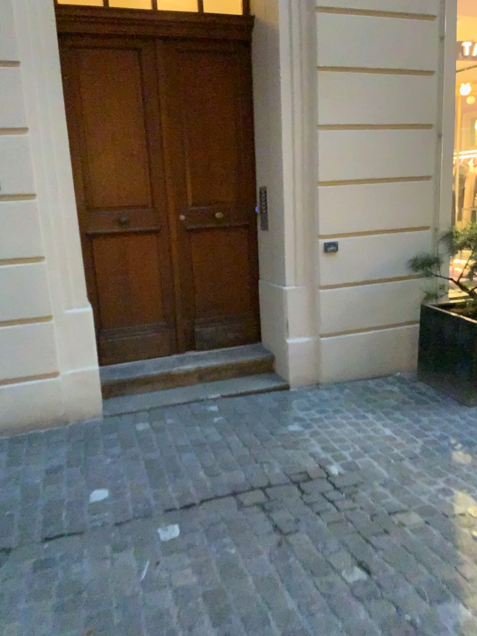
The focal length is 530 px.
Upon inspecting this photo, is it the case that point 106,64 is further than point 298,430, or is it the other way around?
point 106,64

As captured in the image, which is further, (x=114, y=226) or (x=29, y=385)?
(x=114, y=226)

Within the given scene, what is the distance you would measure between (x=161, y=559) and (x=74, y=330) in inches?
68.7

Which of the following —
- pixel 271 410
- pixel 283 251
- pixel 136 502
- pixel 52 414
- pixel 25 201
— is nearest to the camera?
pixel 136 502

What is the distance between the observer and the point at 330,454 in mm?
3010

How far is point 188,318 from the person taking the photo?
4.27 meters

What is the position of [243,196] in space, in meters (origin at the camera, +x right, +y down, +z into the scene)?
(0.05, -0.92, 4.25)

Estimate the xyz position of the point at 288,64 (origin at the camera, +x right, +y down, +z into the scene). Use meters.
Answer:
(0.34, -1.65, 3.57)

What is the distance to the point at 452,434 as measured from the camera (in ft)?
10.6

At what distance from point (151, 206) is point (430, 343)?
7.67 feet

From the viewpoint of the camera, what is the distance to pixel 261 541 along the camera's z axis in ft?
7.25

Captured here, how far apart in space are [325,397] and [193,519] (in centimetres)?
169

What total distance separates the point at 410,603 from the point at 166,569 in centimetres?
90

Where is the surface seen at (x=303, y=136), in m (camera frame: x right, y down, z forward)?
(0.45, -1.20, 3.66)

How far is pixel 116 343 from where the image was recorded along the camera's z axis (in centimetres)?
409

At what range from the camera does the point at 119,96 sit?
3.82 metres

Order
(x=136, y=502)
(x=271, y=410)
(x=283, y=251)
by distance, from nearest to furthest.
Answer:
(x=136, y=502) < (x=271, y=410) < (x=283, y=251)

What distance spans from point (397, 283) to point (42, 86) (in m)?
2.83

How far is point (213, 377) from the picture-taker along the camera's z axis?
162 inches

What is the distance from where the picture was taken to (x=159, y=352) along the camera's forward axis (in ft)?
13.9

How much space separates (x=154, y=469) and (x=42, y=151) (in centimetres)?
198

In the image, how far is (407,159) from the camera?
399 cm

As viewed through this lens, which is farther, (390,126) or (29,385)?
(390,126)
